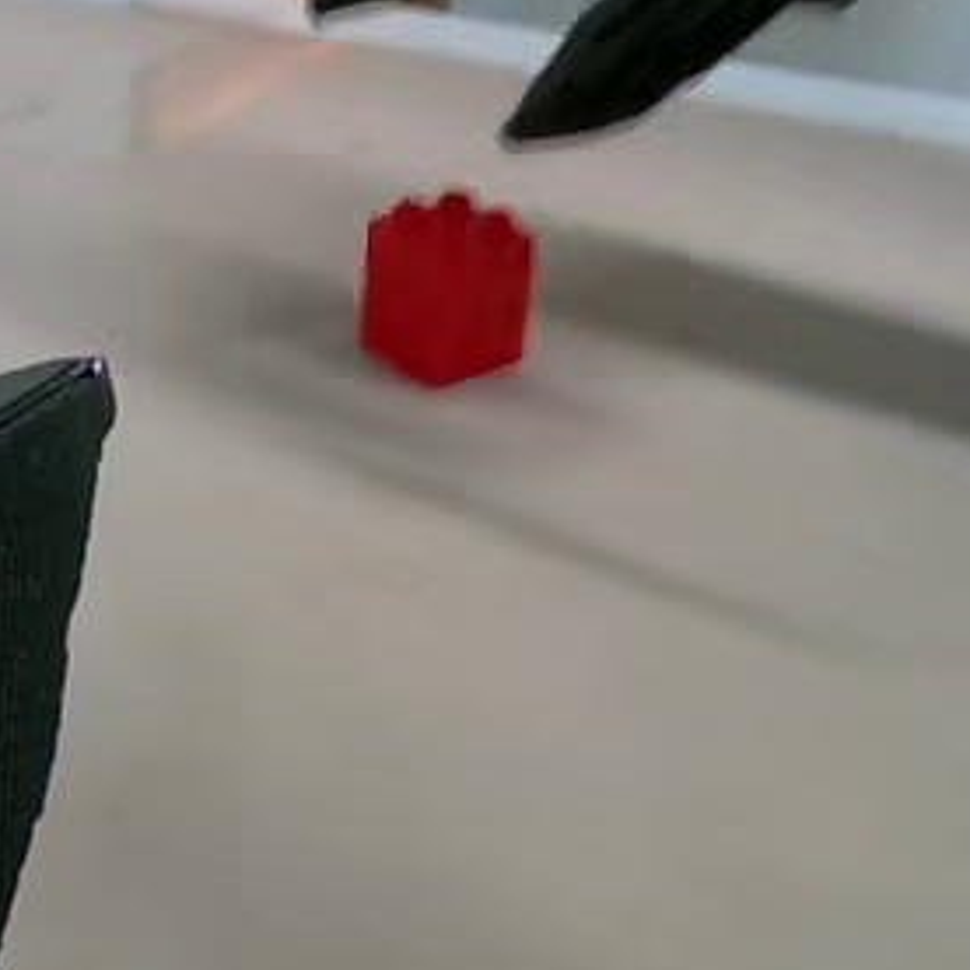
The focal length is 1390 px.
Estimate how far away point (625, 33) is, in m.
0.270
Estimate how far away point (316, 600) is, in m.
0.257
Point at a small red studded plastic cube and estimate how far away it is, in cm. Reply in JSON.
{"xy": [449, 281], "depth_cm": 32.7}
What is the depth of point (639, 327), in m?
0.383
